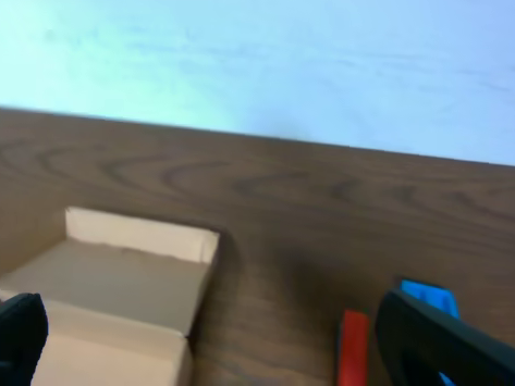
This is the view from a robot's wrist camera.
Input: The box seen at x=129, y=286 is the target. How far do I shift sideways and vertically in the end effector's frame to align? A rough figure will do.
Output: 80 mm left, 166 mm down
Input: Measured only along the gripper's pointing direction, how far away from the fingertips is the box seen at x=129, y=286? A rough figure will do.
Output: 210 mm
